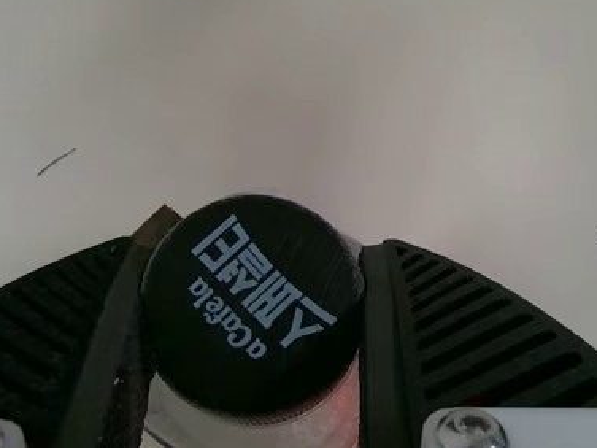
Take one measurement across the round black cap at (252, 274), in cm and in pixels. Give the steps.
Real span ≈ 3.9 cm
Edges: (252, 196), (252, 417)
Span in the image = 417 - 196 = 221 px
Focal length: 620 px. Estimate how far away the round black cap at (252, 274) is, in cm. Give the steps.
Distance = focal length · real span / span in the image = 620 · 3.9 / 221 = 10.9 cm
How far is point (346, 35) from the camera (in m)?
0.352
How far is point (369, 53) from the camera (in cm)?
34.9
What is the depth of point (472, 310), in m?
0.099
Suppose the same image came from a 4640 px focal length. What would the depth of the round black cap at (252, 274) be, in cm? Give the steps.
Distance = focal length · real span / span in the image = 4640 · 3.9 / 221 = 81.9 cm
